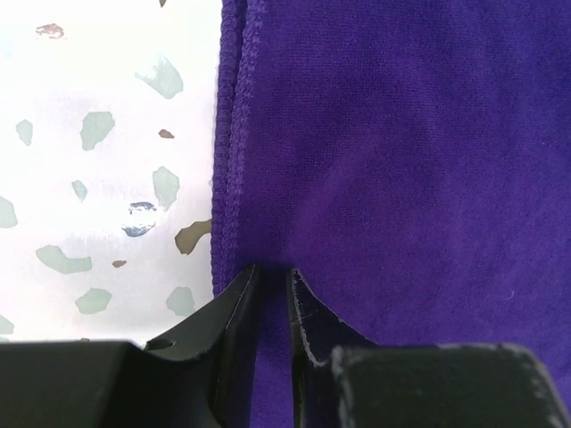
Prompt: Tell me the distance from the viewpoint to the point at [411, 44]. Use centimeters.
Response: About 13.5cm from the camera.

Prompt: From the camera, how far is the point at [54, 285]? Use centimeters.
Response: Close to 13.6cm.

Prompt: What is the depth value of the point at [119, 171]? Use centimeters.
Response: The depth is 12.8cm.

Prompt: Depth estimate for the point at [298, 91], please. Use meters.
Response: About 0.132m.

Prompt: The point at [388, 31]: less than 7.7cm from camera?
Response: nope

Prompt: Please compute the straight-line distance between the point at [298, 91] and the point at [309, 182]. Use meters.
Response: The distance is about 0.036m.

